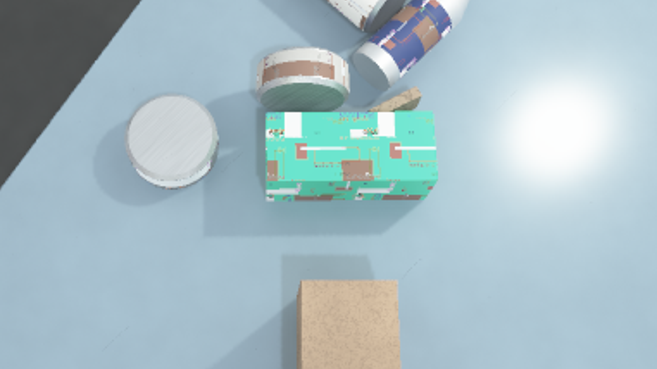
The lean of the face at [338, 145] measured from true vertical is 90°.
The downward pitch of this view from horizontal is 73°.
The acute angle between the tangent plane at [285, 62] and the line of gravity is 66°.
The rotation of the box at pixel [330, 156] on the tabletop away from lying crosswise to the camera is 2°.
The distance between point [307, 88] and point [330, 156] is 64 millimetres.
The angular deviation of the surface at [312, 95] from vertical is 0°.
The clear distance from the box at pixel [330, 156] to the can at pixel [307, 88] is 19 millimetres.
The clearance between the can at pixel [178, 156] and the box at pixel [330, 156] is 45 millimetres.
